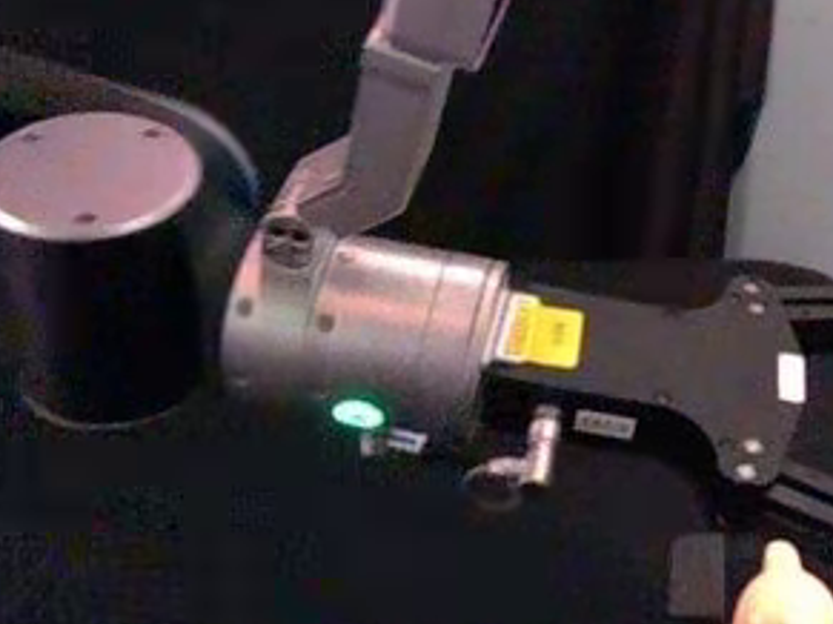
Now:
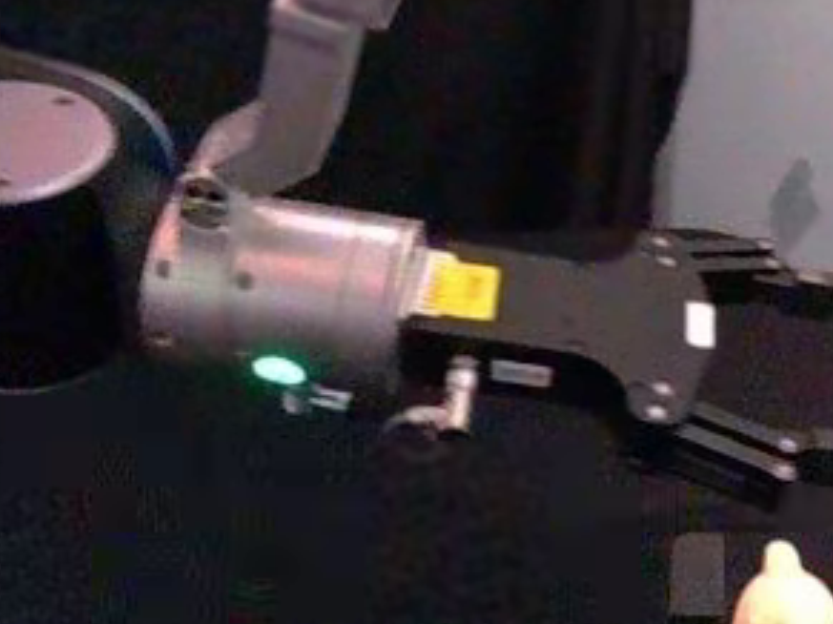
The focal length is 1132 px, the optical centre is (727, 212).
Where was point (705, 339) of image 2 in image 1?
[797, 393]
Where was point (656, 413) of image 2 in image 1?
[746, 472]
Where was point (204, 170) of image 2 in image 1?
[289, 208]
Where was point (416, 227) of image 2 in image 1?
[501, 269]
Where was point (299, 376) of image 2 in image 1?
[377, 419]
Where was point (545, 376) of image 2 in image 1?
[630, 428]
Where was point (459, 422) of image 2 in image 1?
[540, 475]
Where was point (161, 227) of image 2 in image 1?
[245, 265]
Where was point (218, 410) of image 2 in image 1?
[294, 437]
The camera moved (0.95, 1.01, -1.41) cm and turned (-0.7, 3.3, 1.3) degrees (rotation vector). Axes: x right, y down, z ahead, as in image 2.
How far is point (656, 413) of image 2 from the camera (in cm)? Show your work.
In image 1: (746, 472)
Lens distortion: small
Without the rotation = (746, 472) rotated by (0.7, -3.3, -1.3) degrees = (687, 458)
Shift in y = 458 - 413 = 45 px
Pixels from centre = 458 - 212 = 246 px
Depth = (focal length × move down - pixels from centre × move ahead) / shift = (1132 × 1.01 - 246 × (-1.41)) / 45 = (1143.32 - (-346.86)) / 45 = 1490.18 / 45 = 33.1 cm
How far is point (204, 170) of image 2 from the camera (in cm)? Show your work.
In image 1: (289, 208)
Lens distortion: small
Without the rotation = (289, 208) rotated by (0.7, -3.3, -1.3) degrees = (212, 205)
Shift in y = 205 - 170 = 35 px
Pixels from centre = 205 - 212 = -7 px
Depth = (focal length × move down - pixels from centre × move ahead) / shift = (1132 × 1.01 - (-7) × (-1.41)) / 35 = (1143.32 - 9.87) / 35 = 1133.45 / 35 = 32.4 cm
